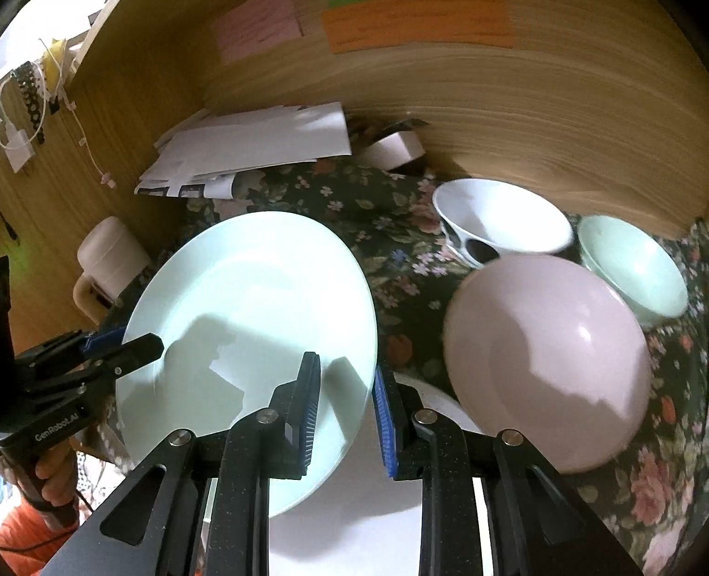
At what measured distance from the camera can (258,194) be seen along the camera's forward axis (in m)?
0.290

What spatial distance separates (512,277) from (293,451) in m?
0.192

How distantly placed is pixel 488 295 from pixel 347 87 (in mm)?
292

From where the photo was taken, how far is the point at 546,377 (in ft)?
0.563

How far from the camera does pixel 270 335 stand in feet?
0.534

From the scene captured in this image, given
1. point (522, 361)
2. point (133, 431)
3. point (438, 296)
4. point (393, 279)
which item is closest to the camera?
point (133, 431)

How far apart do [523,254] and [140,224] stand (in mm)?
459

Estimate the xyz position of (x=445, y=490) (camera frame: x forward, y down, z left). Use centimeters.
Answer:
(5.1, 4.6, -2.1)

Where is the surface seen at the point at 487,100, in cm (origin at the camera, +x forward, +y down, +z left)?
(23.6, -20.5, -14.7)

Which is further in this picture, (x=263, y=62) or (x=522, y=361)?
(x=263, y=62)

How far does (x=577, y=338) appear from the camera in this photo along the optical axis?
0.562ft

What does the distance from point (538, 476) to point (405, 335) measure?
0.180m

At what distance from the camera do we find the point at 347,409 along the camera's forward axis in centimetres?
11.2

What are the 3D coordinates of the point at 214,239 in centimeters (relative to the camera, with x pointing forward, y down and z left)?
(18.1, -3.5, 9.8)

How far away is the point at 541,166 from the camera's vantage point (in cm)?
26.2

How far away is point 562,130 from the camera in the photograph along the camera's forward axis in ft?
0.705

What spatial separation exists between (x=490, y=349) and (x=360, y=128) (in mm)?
253

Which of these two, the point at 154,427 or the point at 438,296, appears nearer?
the point at 154,427

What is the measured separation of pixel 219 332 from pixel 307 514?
5.43 inches

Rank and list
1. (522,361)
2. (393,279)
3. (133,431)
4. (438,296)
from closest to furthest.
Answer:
1. (133,431)
2. (522,361)
3. (438,296)
4. (393,279)

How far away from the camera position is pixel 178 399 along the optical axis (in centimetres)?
15.2

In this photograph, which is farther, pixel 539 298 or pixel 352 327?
pixel 539 298

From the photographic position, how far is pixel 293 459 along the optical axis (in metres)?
0.066
